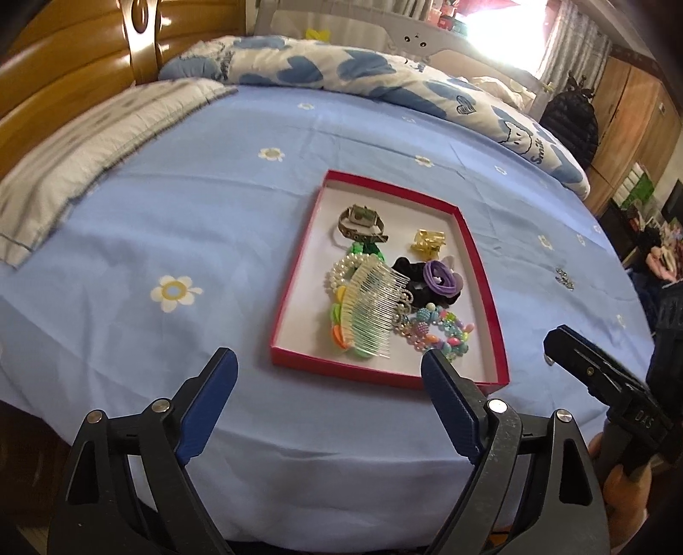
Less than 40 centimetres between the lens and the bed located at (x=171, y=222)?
yes
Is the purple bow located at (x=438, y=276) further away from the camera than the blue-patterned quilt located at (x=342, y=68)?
no
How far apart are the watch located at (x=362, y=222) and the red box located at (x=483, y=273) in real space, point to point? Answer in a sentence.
The distance separating the watch located at (x=362, y=222) and the red box located at (x=483, y=273) is roughly 162 millimetres.
